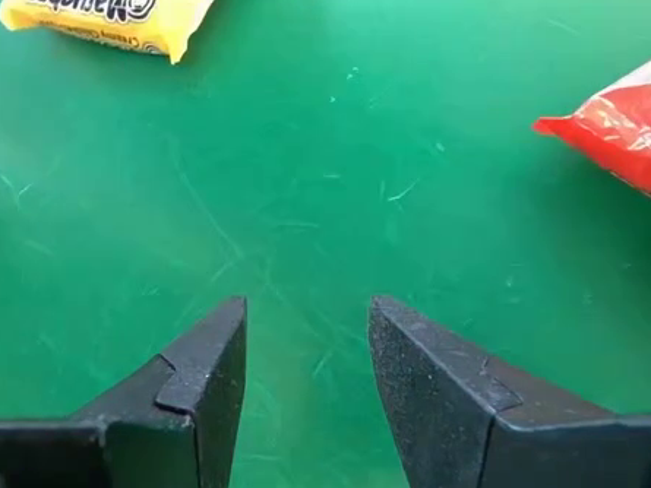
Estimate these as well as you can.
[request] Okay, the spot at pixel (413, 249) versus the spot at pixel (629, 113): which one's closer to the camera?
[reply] the spot at pixel (629, 113)
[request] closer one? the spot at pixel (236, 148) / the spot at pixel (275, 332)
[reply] the spot at pixel (275, 332)
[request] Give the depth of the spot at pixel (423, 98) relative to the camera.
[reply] 213 millimetres
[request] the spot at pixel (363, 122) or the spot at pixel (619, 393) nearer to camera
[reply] the spot at pixel (619, 393)
